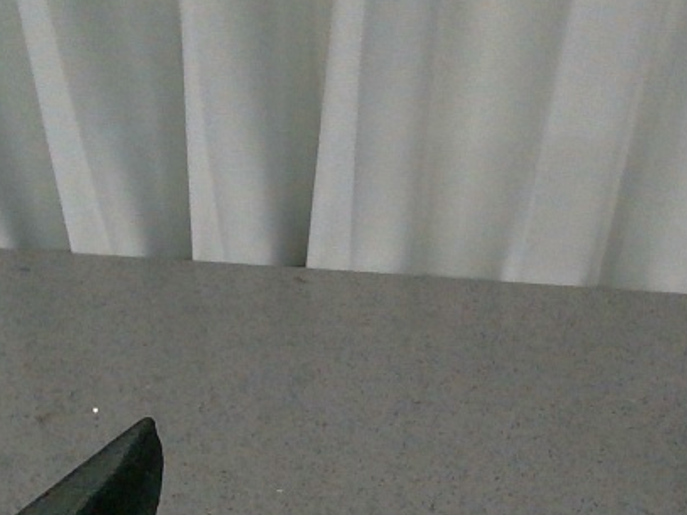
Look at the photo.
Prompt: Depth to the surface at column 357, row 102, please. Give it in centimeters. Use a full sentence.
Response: The depth of the surface at column 357, row 102 is 60.0 cm.

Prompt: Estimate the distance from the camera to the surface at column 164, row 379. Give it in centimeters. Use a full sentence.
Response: The distance from the camera to the surface at column 164, row 379 is 54.6 cm.

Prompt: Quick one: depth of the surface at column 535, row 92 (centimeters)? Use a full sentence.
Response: From the lens, the surface at column 535, row 92 is about 60.0 cm away.

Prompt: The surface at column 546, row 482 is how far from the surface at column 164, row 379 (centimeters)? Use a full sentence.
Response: A straight line from the surface at column 164, row 379 to the surface at column 546, row 482 would be 30.5 cm long.

